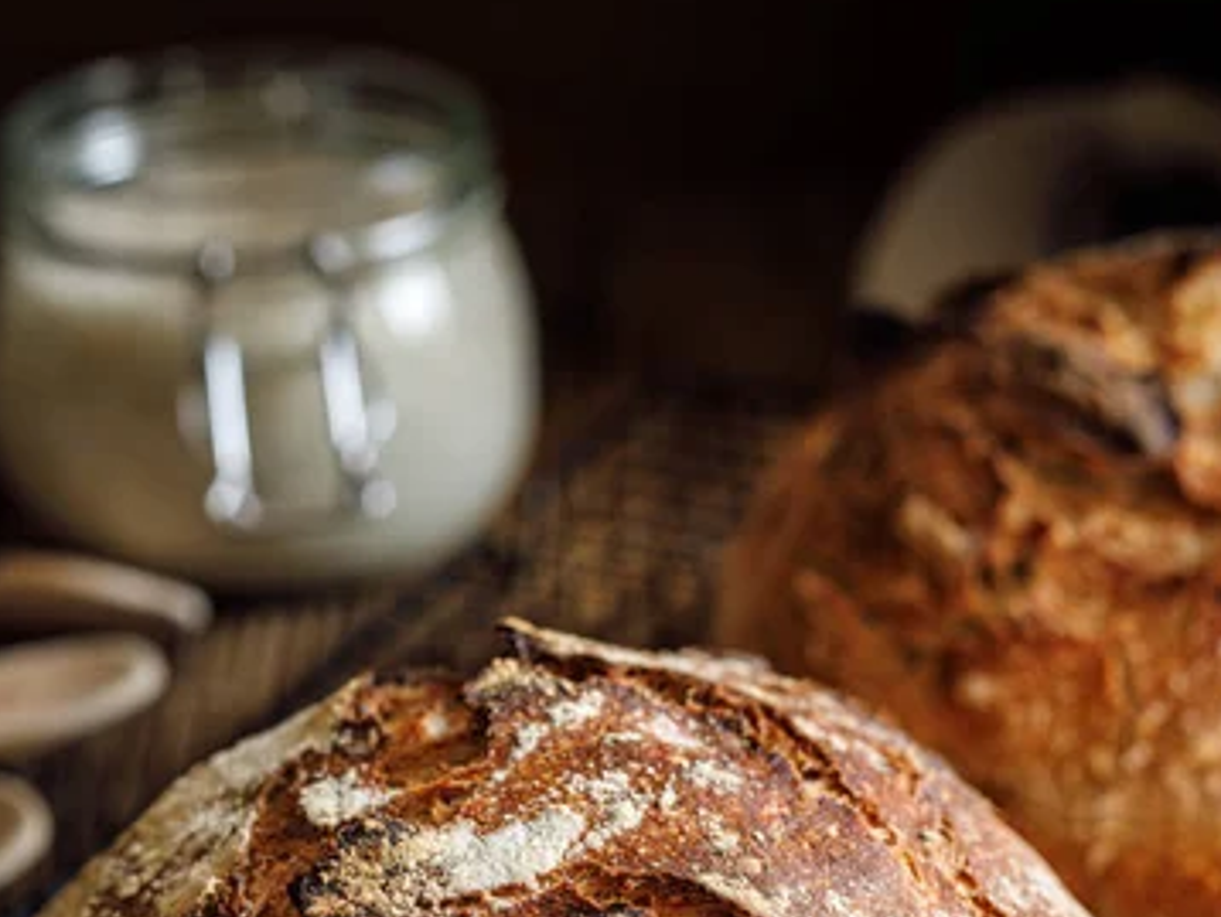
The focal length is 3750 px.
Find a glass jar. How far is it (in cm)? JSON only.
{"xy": [260, 318], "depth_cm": 78.6}
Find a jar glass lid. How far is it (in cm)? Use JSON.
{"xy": [243, 158], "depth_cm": 83.3}
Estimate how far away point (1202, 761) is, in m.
0.698
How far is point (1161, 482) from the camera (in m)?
0.715
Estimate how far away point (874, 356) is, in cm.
75.8
